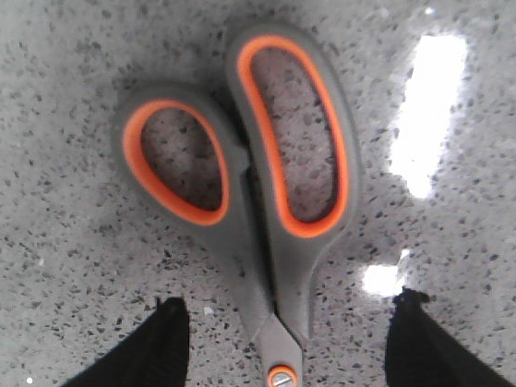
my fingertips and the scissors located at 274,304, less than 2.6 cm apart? Nope
